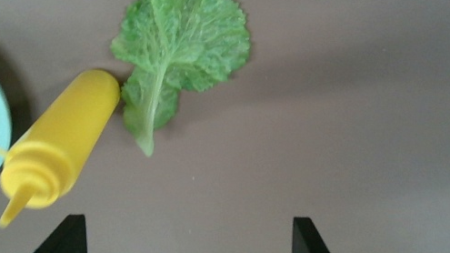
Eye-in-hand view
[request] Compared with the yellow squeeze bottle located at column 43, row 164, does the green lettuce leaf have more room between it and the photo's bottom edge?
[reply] Yes
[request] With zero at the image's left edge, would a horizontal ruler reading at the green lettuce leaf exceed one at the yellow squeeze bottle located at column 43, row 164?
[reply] Yes
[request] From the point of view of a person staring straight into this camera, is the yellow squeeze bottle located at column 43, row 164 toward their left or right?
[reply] Right
